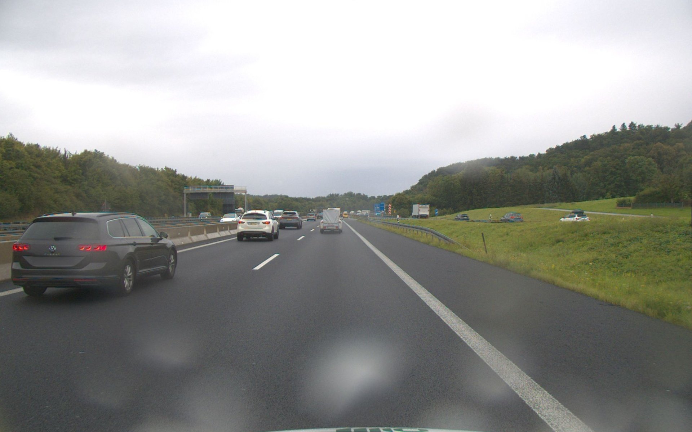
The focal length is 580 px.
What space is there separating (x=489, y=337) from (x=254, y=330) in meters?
3.02

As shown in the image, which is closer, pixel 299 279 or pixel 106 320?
pixel 106 320

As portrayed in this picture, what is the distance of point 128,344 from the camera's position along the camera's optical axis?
6.75 meters

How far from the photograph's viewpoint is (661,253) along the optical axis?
1757 cm

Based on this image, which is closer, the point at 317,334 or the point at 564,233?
the point at 317,334

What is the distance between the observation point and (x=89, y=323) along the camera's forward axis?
8122 mm

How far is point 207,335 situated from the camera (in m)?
7.31

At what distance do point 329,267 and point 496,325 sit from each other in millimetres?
8867

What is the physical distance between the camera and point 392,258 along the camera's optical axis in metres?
19.9

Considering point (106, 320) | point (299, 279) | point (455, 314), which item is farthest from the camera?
point (299, 279)

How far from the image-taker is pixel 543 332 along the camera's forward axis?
302 inches

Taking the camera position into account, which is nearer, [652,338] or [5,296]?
[652,338]

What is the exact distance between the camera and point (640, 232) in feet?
69.4

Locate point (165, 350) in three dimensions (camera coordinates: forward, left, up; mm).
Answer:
(6438, 2058, -1461)

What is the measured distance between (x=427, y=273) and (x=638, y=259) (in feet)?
23.5

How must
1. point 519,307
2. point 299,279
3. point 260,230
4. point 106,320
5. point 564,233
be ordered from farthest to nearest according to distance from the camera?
point 260,230 → point 564,233 → point 299,279 → point 519,307 → point 106,320

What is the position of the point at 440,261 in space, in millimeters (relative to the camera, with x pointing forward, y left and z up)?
(18997, -2900, -1544)

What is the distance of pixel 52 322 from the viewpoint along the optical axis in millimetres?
8268

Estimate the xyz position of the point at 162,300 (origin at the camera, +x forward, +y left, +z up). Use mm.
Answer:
(10237, 3334, -1470)

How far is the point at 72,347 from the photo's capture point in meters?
6.63

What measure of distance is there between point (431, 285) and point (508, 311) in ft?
11.5

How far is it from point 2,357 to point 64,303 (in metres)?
3.54

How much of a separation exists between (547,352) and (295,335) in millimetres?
2998
